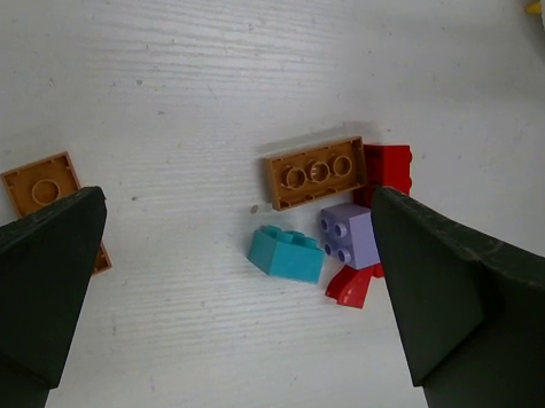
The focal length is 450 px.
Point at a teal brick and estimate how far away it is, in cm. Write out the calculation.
Position in the image: (288, 255)
Opposite edges: (251, 246), (322, 262)
Apparent span = sqrt((322 - 251)^2 + (262 - 246)^2) = 73 px
Actual span: about 4.2 cm
Distance = focal length * actual span / apparent span = 450 * 4.2 / 73 = 25.9 cm
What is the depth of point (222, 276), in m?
0.264
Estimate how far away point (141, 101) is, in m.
0.243
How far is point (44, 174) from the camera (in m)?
0.219
